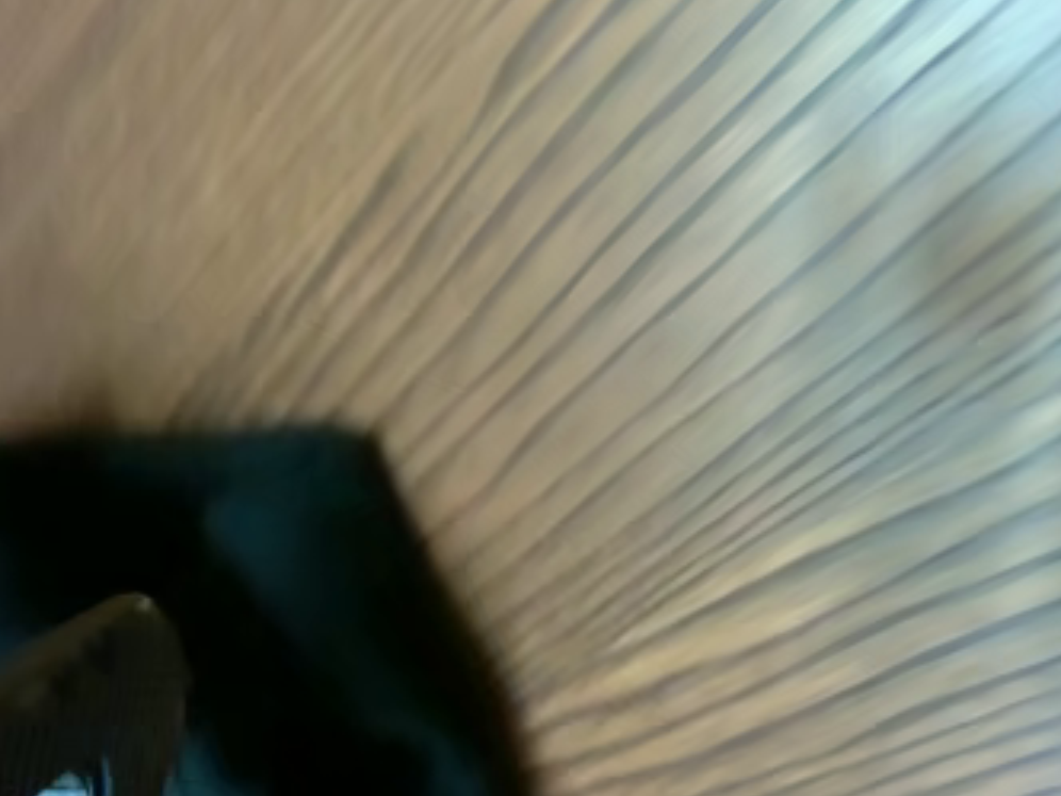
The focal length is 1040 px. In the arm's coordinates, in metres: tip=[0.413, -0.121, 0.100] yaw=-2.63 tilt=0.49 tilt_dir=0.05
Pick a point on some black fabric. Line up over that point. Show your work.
Black fabric: pixel (346, 756)
Where the gripper would land: (922, 347)
Gap right in the picture ≈ -0.136 m
Gap up in the picture ≈ -0.122 m
Picture right, in the arm's axes = (cos(yaw), sin(yaw)) = (cos(-2.63), sin(-2.63)) = (-0.872, -0.490)
Picture up, in the arm's axes = (-sin(yaw), cos(yaw)) = (0.490, -0.872)
Move = gap right × picture right + gap up × picture up = -0.136 × (-0.872, -0.490) + (-0.122) × (0.490, -0.872) = (0.059, 0.173) m
Target = tip + move = (0.413, -0.121) + (0.059, 0.173) = (0.472, 0.052) m
Distance to move = √(0.059² + 0.173²) = 0.183 m
Lined up already (within 0.02 m)? 0.183 ≥ 0.02, so no
